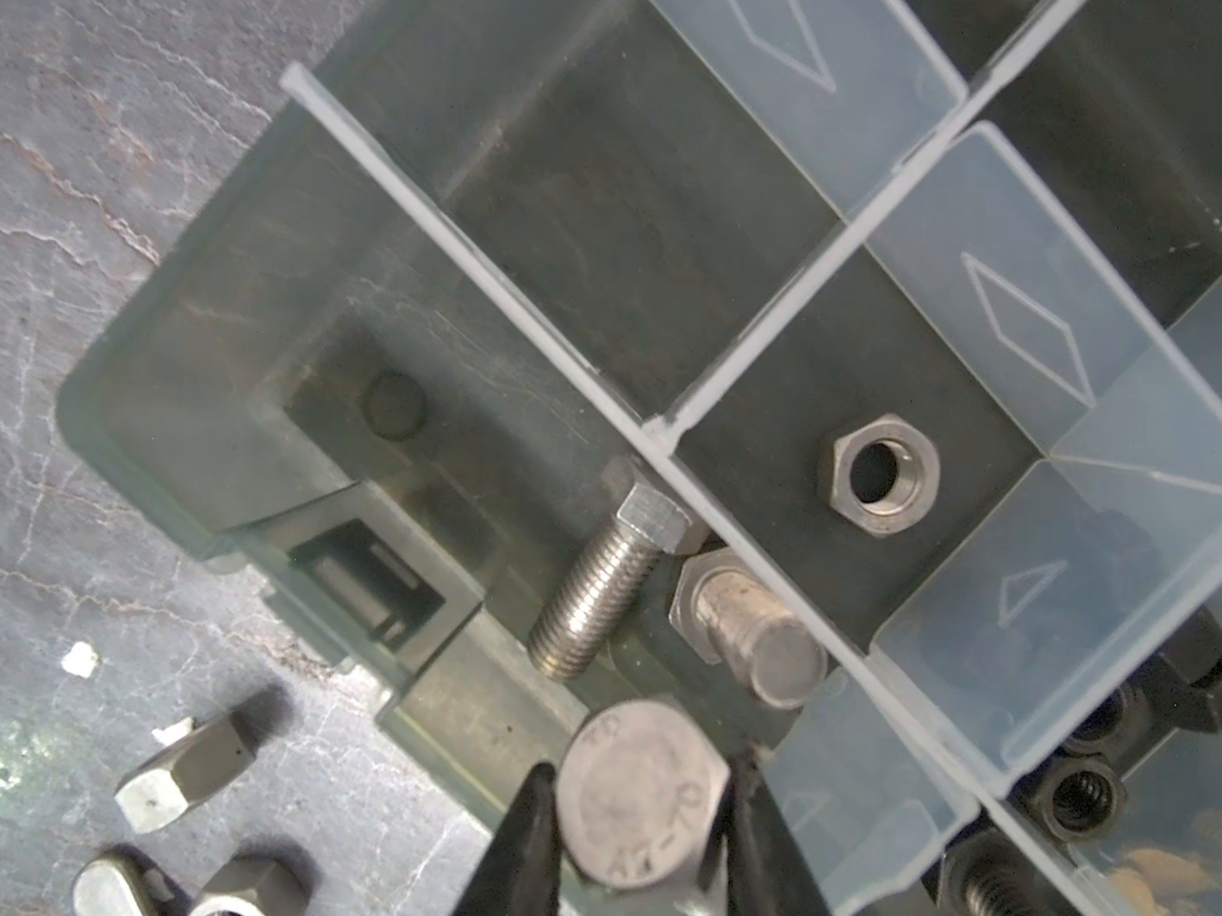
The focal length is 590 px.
Point to the lone hex nut, then give the depth in inches.
(880,482), 6 in
Find a silver hex-head screw and give the pixel.
(643,827)
